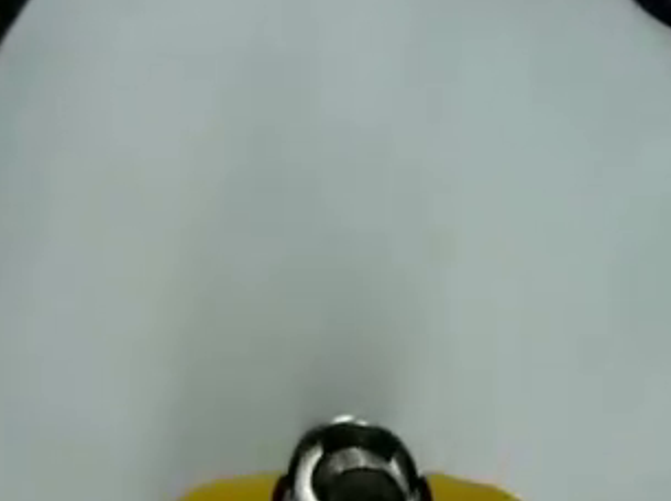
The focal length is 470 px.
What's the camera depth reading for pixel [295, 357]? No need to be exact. 164 mm.
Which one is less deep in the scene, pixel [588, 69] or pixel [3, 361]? Pixel [3, 361].
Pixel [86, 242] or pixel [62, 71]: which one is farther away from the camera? Pixel [62, 71].
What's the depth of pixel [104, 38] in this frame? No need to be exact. 213 mm.
